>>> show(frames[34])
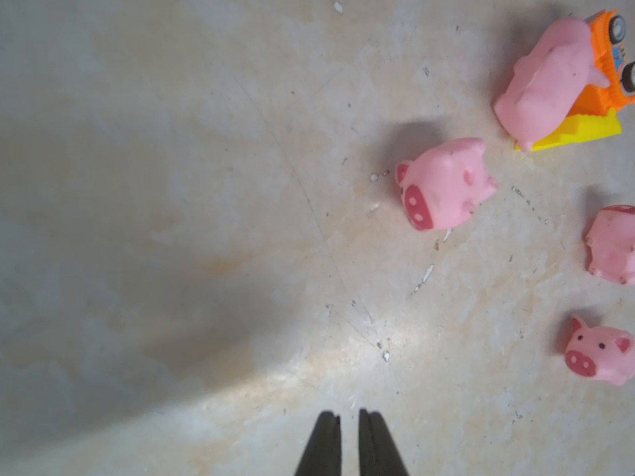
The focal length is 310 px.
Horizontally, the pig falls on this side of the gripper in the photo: right
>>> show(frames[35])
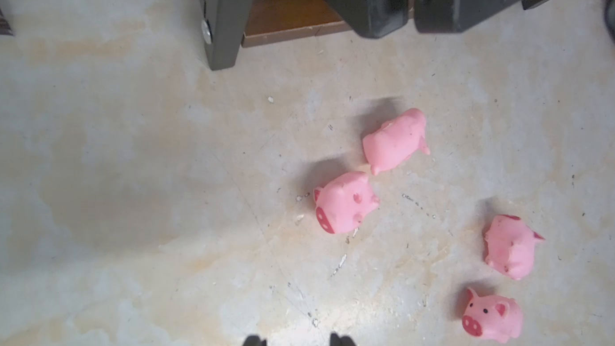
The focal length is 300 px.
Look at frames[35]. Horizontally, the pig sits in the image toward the right.
